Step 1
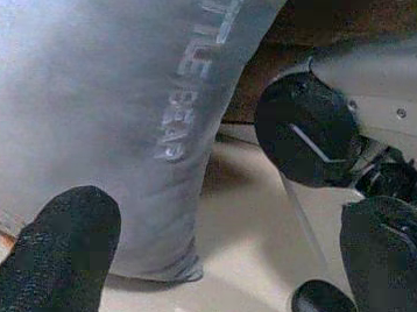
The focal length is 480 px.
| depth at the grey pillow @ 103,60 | 13 inches |
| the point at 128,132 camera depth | 14 inches |
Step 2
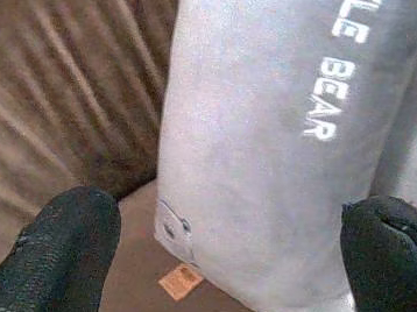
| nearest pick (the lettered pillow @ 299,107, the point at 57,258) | the point at 57,258 |
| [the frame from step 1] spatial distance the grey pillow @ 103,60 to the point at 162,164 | 4 inches |
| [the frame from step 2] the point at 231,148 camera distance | 16 inches |
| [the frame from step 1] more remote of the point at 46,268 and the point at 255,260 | the point at 255,260 |
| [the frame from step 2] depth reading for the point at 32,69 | 23 inches |
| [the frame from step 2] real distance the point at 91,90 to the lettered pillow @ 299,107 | 14 inches |
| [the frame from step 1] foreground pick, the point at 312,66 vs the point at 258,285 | the point at 312,66 |
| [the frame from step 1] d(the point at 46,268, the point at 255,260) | 22 inches |
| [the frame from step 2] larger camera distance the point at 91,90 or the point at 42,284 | the point at 91,90 |
